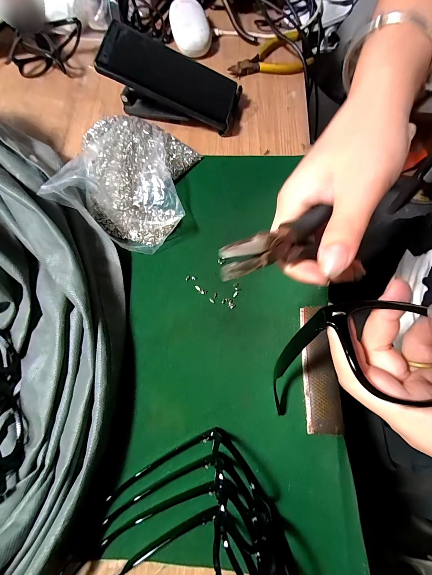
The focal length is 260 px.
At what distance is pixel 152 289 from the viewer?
0.931 ft

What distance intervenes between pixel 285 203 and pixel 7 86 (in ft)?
1.649

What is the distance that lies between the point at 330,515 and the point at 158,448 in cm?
16.0

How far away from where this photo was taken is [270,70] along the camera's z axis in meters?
0.376

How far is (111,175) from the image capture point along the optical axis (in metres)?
0.310

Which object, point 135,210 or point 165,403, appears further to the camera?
point 135,210

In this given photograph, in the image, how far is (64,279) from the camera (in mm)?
242

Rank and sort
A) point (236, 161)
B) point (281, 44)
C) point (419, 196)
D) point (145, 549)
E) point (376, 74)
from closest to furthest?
point (376, 74)
point (145, 549)
point (236, 161)
point (281, 44)
point (419, 196)

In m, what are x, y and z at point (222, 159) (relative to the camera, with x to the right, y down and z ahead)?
(0.008, -0.168, 0.339)

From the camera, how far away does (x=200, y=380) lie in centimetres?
25.7

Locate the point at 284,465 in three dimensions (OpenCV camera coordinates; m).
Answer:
(0.063, 0.163, 0.237)

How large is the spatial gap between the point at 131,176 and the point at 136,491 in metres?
0.324

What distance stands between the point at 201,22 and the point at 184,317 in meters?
0.426

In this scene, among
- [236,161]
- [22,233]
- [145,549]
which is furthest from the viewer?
[236,161]

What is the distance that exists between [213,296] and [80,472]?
19.1cm

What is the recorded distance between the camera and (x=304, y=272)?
163 millimetres

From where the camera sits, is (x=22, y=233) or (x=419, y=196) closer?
(x=22, y=233)

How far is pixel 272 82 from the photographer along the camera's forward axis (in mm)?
375

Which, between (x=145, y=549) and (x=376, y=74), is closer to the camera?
(x=376, y=74)

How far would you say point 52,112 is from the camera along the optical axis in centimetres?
37.0

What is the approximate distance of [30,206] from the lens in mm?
242

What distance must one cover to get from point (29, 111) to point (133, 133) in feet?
0.646

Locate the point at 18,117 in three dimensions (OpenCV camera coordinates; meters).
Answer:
(-0.283, -0.244, 0.372)
